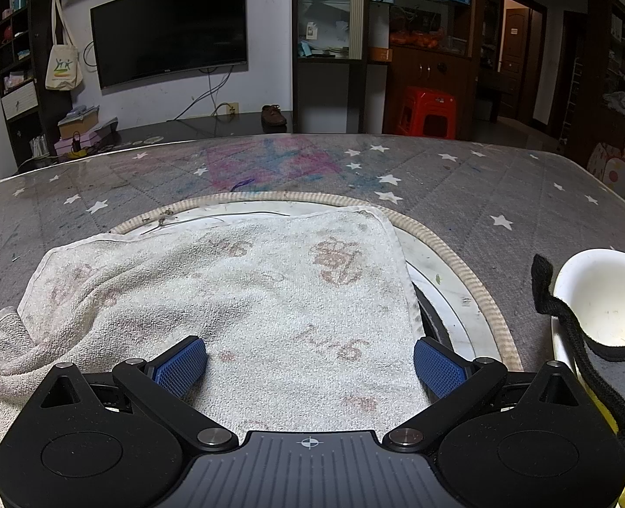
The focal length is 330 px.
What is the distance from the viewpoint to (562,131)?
334.3 centimetres

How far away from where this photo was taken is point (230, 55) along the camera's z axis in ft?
5.935

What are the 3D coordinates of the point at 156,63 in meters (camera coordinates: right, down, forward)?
(-1.039, -1.290, 1.731)

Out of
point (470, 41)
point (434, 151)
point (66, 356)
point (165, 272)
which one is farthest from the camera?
point (470, 41)

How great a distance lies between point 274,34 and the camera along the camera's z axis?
5.805ft

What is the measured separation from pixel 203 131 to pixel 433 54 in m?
1.687

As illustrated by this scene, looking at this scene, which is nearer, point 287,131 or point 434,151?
point 434,151

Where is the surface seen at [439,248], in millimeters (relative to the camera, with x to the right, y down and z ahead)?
(96, -5, 233)

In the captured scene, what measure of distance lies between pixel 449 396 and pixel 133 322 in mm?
160

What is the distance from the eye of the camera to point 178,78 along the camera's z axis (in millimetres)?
1864

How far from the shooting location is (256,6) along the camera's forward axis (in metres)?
1.634

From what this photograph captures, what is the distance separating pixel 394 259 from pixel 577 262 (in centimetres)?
12.8

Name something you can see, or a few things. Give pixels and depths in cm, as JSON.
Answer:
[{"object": "stained white towel", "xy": [225, 296], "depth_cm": 19.0}, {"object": "round mat", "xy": [464, 265], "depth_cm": 21.7}]

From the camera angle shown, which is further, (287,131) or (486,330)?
(287,131)

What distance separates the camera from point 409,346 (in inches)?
6.50

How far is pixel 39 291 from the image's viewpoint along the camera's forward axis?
0.181 m

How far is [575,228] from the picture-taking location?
0.882ft

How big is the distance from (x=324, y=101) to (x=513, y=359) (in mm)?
2094
